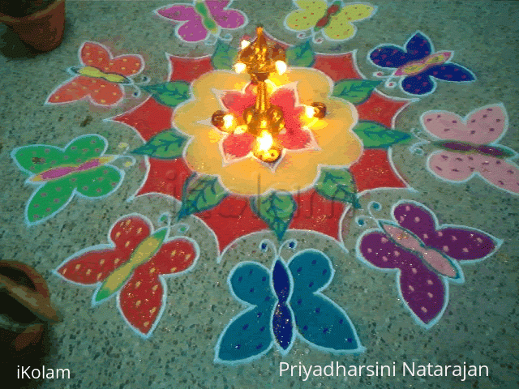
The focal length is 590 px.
The brass oil lamp is at a depth of 1.24 m.
The camera sees pixel [173, 186] at a depth of 1.21 m.
In this image, the depth of pixel [448, 164] is roughly 1.21 m.
The distance between the lens and pixel [263, 187] is 1.19 m.
The camera sees pixel [238, 185] at a depth of 1.20 m.
Measured point to point, the brass oil lamp at pixel [262, 109] and pixel [448, 164] are 0.40 m apart.
